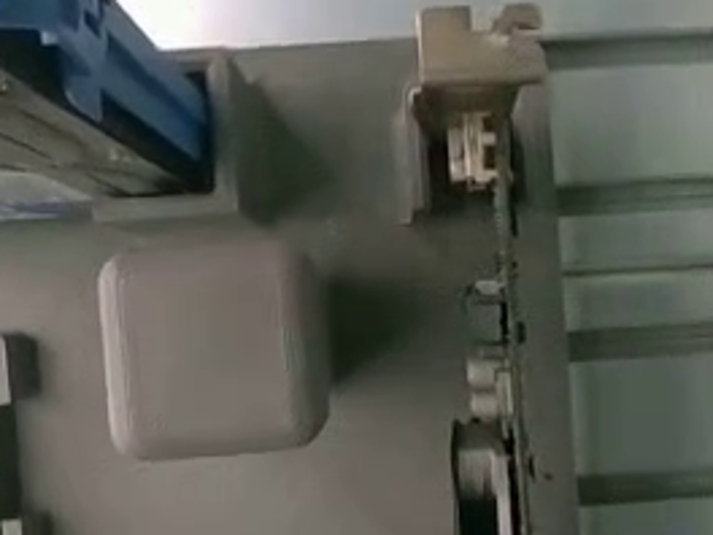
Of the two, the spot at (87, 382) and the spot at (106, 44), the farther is the spot at (87, 382).
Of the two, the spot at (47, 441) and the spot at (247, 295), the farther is the spot at (47, 441).
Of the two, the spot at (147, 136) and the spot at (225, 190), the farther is the spot at (225, 190).
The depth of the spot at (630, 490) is 0.28 meters.
